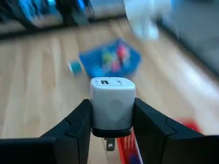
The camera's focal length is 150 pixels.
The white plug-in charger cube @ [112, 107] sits 3.7 in from the camera.
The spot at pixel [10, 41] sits 24.1 in from the camera.
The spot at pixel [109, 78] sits 4.4 in from the camera.
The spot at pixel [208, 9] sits 105.8 in from the camera.
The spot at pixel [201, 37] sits 82.4 in from the camera.
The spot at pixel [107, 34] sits 25.0 in from the camera.
